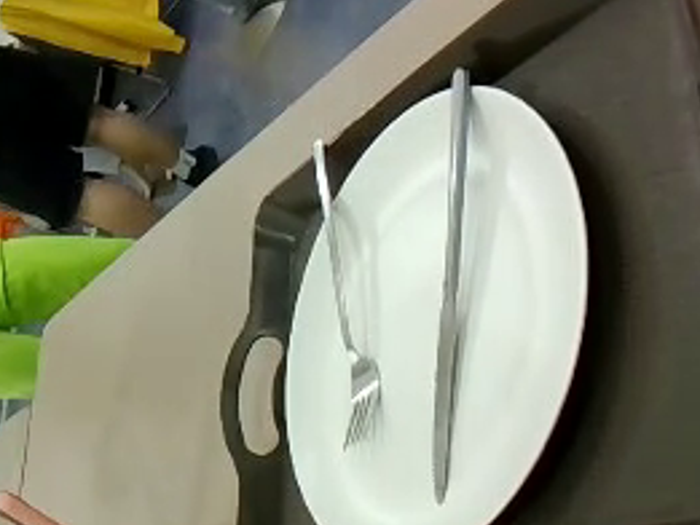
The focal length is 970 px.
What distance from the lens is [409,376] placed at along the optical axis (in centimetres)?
52.7

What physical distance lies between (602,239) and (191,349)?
0.47 meters

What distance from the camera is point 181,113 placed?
11.046 ft

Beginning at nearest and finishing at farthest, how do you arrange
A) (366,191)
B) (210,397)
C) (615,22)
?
1. (615,22)
2. (366,191)
3. (210,397)

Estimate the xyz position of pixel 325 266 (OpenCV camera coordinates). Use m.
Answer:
(-0.015, 0.002, 0.617)

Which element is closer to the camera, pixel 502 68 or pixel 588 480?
pixel 588 480

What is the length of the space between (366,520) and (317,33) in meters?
2.21

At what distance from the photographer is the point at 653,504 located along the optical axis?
0.38 meters

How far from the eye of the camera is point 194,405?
80.6 cm

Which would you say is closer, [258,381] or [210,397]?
[258,381]

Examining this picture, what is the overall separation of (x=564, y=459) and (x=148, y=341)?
588 millimetres

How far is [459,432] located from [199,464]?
34.5 centimetres

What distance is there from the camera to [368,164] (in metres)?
0.59

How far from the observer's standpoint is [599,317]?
0.43m

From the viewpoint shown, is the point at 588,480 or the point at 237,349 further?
the point at 237,349

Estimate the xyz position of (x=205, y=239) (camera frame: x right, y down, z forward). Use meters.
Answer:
(-0.129, -0.021, 0.865)

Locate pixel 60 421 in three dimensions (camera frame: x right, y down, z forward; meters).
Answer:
(-0.352, 0.194, 1.139)

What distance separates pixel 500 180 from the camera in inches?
19.36

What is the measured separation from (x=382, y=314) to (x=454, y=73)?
0.473ft

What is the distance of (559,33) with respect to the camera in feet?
1.62

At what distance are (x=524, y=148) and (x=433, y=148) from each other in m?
0.08

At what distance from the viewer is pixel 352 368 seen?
565 millimetres

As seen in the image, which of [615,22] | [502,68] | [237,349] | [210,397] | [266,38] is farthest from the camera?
[266,38]
